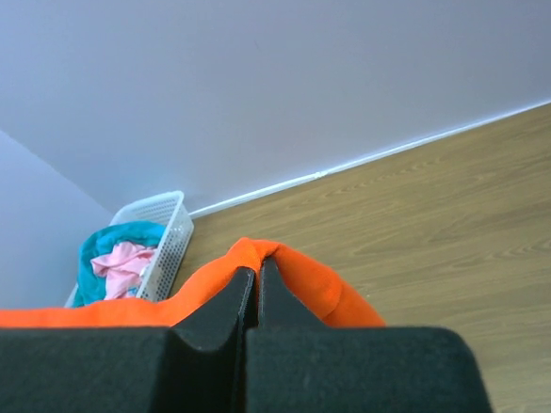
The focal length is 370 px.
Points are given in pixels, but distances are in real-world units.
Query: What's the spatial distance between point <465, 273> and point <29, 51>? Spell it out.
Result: ninety centimetres
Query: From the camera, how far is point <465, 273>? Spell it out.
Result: fifty-six centimetres
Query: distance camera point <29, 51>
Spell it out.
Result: seventy-three centimetres
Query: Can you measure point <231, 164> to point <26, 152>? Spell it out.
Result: fifty-two centimetres
